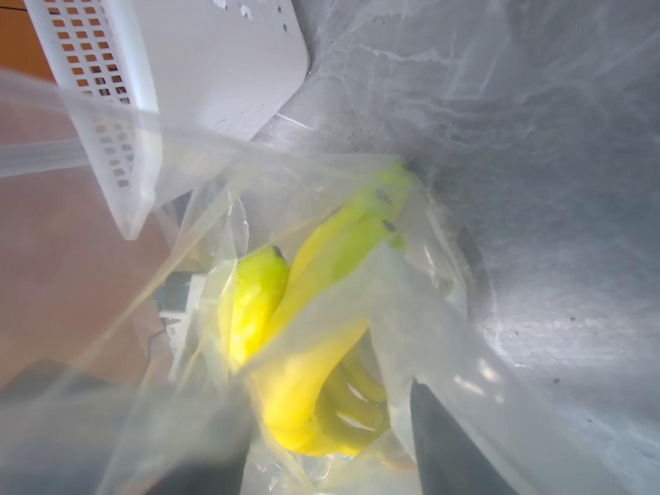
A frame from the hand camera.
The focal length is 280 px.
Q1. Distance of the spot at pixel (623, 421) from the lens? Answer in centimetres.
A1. 11.2 cm

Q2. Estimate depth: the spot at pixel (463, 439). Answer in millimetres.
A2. 69 mm

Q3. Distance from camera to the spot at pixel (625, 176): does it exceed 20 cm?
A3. no

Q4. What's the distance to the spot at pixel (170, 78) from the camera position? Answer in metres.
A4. 0.093 m

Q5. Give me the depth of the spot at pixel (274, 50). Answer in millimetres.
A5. 139 mm

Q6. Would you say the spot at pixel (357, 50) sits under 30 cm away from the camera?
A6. yes

